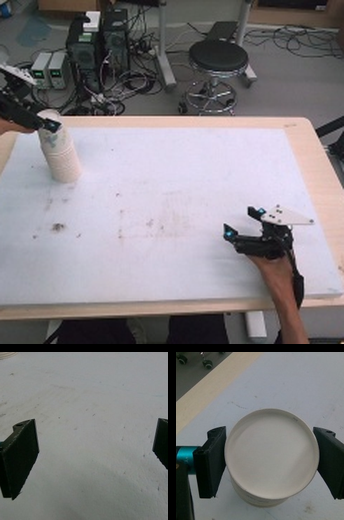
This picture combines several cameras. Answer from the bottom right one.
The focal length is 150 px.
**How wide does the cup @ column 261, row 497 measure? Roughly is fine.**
2 inches

